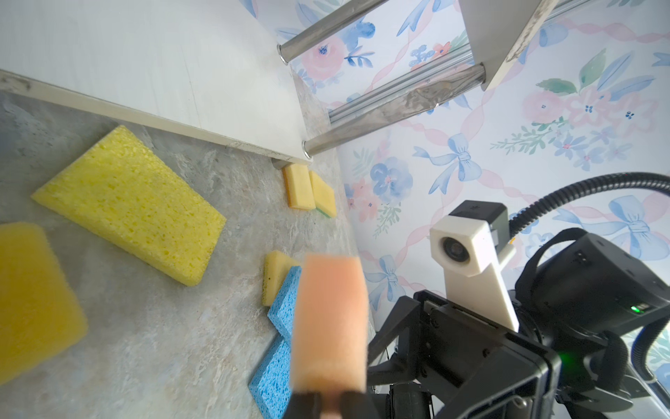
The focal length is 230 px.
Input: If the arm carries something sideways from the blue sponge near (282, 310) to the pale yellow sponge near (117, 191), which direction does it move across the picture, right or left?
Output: Left
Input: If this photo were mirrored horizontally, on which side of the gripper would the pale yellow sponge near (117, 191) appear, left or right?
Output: Right
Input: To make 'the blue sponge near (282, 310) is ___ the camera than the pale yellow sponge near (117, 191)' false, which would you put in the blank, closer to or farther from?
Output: Closer to
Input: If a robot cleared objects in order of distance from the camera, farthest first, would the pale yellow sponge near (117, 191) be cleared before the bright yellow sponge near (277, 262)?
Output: No
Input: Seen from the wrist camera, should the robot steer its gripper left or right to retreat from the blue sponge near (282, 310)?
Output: Right
